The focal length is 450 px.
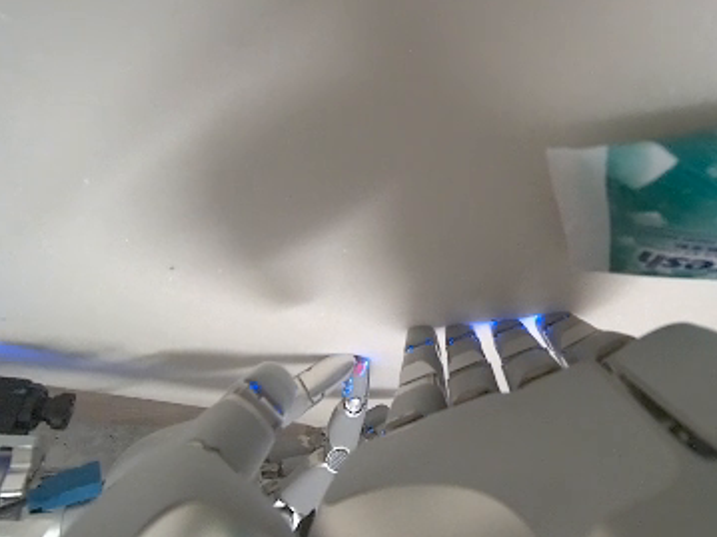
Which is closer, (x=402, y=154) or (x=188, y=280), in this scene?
(x=402, y=154)

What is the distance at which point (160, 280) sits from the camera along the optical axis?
159 mm

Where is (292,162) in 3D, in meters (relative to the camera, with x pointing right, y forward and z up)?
(-0.012, 0.093, 0.019)

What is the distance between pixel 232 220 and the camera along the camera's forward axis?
0.385 feet

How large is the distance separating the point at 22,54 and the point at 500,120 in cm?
7.4

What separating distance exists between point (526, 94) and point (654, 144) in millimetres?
22

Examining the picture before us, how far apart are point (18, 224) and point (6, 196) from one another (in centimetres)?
1.5

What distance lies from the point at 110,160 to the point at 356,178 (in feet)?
0.159

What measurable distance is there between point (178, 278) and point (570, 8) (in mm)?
134

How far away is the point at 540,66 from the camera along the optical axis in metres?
0.063

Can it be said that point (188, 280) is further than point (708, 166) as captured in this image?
Yes

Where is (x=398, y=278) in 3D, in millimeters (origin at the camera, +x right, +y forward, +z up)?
(13, 136, -3)

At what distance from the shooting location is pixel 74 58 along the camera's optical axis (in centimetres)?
8.1

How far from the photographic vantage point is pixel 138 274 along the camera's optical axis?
0.511 feet

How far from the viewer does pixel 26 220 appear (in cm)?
13.2

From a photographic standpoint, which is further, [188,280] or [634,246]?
[188,280]

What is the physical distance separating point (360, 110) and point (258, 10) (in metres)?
0.019

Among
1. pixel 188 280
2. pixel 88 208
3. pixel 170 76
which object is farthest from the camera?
pixel 188 280

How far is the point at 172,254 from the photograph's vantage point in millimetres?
139

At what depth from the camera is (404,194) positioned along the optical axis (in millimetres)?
97

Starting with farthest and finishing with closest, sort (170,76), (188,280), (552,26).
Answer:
(188,280), (170,76), (552,26)

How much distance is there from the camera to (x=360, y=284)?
144 millimetres

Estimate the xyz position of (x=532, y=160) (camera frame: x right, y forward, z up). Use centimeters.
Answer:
(3.3, 8.0, 1.9)
